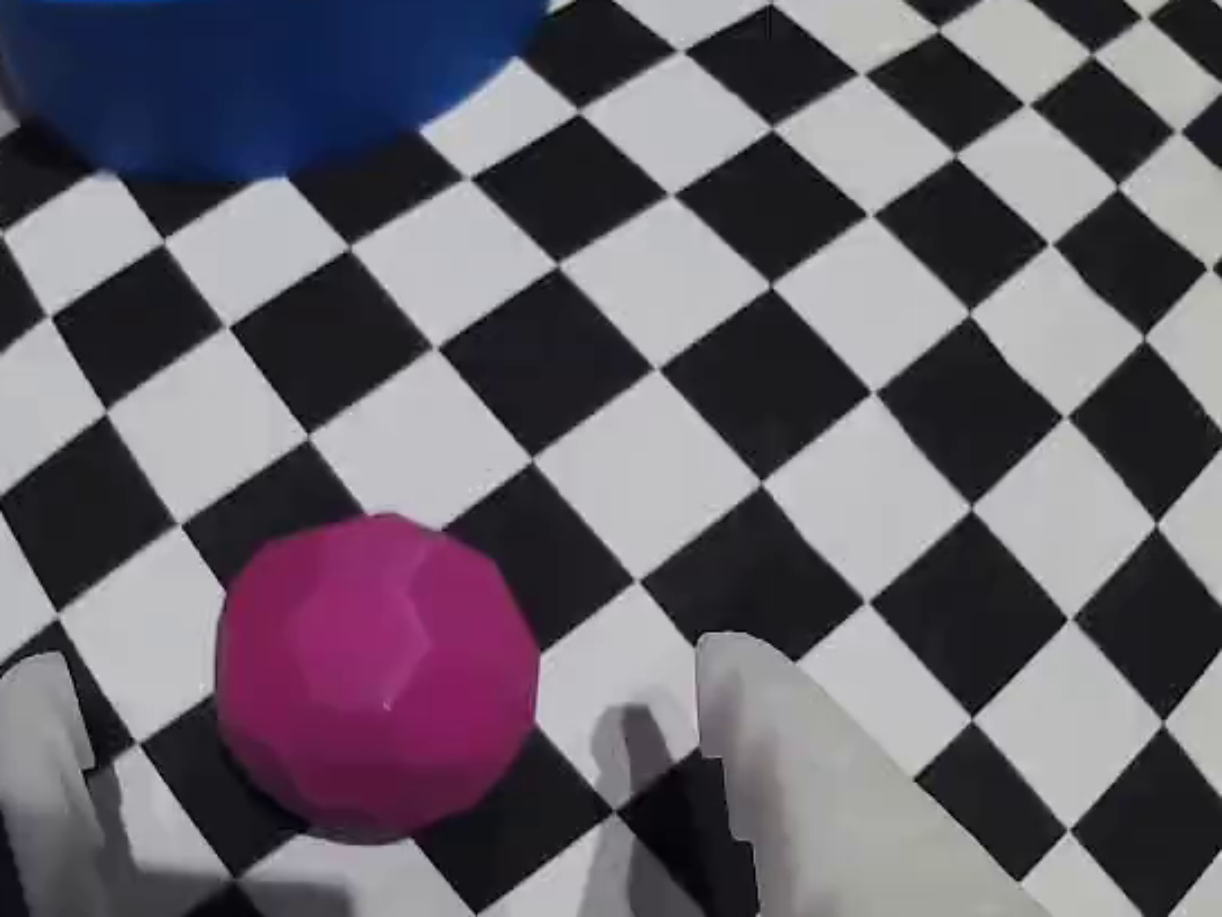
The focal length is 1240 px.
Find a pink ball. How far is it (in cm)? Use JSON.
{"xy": [375, 678], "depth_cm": 10.8}
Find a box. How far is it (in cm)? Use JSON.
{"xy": [261, 32], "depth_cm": 14.1}
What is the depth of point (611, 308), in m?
0.161
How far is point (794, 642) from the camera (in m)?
0.144
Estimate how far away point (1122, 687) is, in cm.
14.3
